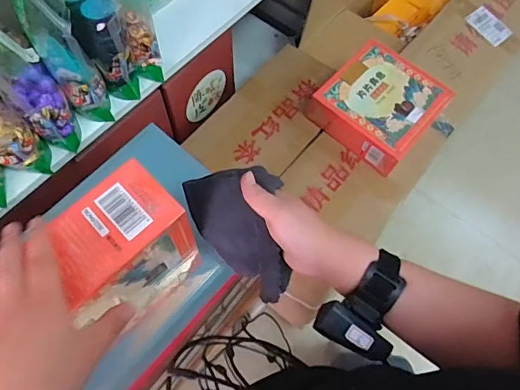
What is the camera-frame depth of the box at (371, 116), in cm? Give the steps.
Edges: (411, 63), (343, 146)
Actual span across the line of sight ≈ 22.1 cm
Span in the image = √((411 − 343)² + (146 − 63)²) = 107 px
Focal length ≈ 450 px
Depth = focal length × actual span ÷ span in the image = 450 × 22.1 ÷ 107 = 92.9 cm
